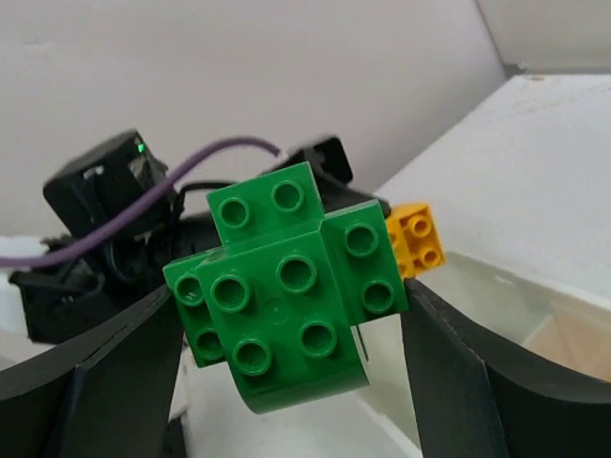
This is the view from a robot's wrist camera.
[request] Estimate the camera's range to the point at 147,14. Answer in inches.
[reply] Close to 25.8 inches.
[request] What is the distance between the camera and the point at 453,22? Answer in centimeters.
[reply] Looks like 80.3 centimeters.
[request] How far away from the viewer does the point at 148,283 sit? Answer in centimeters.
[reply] About 32.3 centimeters.
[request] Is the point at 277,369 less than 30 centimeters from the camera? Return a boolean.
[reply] True
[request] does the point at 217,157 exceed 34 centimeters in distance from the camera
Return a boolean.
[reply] True
